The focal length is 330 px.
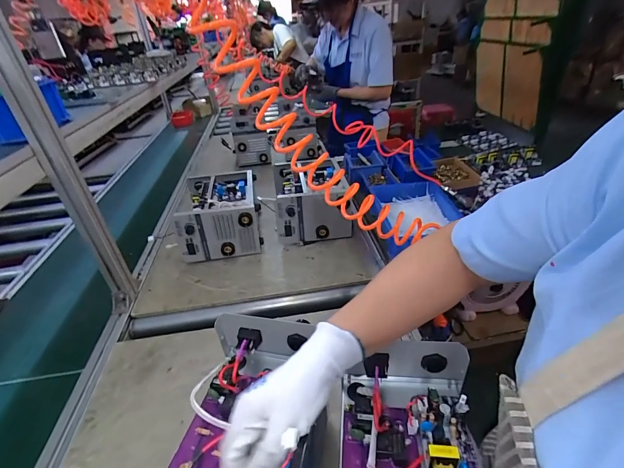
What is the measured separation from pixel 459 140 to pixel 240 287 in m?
1.269

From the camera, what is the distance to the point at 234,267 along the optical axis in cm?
89.9

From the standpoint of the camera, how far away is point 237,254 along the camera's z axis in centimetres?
93.0

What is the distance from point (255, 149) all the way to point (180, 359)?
1024 mm

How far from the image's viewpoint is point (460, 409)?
1.171 ft

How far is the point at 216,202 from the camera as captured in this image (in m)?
0.898

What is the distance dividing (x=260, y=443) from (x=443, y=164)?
3.869ft

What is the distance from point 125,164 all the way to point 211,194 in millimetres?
1025

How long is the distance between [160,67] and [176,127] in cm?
79.7

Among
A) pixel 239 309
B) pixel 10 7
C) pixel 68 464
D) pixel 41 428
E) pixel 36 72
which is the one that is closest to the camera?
pixel 68 464

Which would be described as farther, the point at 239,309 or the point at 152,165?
the point at 152,165

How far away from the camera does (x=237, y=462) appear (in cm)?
27.6

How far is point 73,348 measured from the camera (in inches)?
28.24

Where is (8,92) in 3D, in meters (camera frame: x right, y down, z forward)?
(-0.518, -0.242, 0.556)

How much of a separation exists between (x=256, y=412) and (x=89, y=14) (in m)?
2.176

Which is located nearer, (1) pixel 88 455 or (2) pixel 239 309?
(1) pixel 88 455

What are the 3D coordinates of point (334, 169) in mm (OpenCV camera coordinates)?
(74, -214, 1078)

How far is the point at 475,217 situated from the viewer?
35.0 centimetres

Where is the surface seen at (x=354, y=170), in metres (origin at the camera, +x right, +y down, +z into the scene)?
(0.152, -0.226, 1.166)

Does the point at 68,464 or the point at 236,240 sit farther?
the point at 236,240

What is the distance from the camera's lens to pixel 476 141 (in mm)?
1525

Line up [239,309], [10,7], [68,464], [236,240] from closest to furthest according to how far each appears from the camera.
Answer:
[68,464] < [239,309] < [236,240] < [10,7]

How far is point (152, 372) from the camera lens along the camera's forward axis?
644 mm
